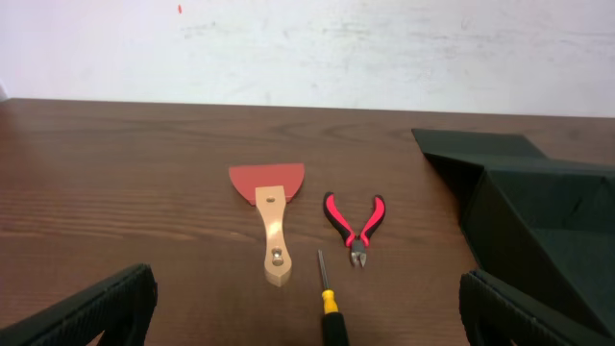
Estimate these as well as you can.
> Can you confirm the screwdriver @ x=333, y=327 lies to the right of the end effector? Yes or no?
Yes
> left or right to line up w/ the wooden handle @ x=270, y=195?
Left
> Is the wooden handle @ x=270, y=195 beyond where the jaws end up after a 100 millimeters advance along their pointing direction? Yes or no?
Yes
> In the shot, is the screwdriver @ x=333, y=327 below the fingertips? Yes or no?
Yes
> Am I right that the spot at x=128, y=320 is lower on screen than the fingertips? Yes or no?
Yes
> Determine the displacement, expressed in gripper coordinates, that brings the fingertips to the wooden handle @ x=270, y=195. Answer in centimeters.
Left 4.5 centimeters, then down 11.1 centimeters, then forward 24.4 centimeters
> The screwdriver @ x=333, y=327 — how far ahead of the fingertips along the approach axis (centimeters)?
9.2 centimeters
